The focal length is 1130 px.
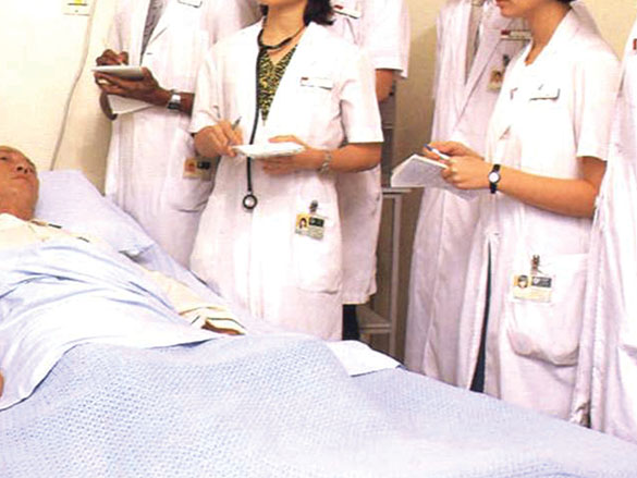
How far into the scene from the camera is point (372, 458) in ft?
5.24

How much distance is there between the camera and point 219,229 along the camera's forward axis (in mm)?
2854

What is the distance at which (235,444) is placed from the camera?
1.62 metres

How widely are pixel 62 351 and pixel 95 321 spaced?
0.36ft

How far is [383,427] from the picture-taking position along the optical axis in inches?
69.6

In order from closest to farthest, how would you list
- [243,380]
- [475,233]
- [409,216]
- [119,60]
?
[243,380] < [475,233] < [119,60] < [409,216]

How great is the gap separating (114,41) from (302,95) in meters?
0.85

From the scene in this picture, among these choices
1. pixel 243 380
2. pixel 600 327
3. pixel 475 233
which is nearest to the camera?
pixel 243 380

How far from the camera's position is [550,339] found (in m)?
2.41

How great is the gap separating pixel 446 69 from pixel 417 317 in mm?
702

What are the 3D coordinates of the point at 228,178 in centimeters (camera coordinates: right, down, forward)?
(-23, -15, 287)

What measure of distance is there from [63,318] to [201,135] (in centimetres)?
93

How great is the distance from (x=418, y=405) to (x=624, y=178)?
1.98 ft

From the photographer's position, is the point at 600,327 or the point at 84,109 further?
the point at 84,109

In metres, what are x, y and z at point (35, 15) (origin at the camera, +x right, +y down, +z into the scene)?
(-0.85, -0.67, 3.34)

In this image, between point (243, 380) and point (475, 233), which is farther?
point (475, 233)

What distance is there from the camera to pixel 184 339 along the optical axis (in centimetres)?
201

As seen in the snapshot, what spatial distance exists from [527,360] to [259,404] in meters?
0.87

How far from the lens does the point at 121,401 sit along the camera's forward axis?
67.8 inches

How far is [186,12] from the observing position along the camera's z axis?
322cm

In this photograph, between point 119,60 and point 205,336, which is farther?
point 119,60

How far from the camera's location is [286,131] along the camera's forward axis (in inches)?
110

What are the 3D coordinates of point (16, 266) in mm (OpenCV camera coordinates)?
(-604, 55, 2238)
